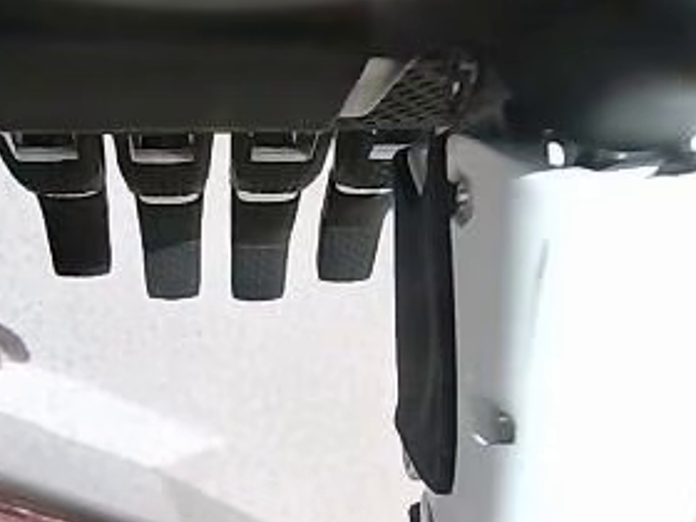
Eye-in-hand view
Query: What is the distance between the camera and the surface at (58, 520) in centimetres? Number only.
Result: 21.4
Query: Compare the surface at (244, 334) with the surface at (75, 366): which one is closer to the camera?
Result: surface at (75, 366)
Query: Which object lies further away from the lens, the surface at (324, 423) or the surface at (125, 262)?
Result: surface at (324, 423)
Query: Camera-to-surface at (98, 356) range in centimetres? Number only.
Result: 60.9
Query: How far back from the lens is the surface at (58, 408) in centimetres? Number only.
Result: 57.9
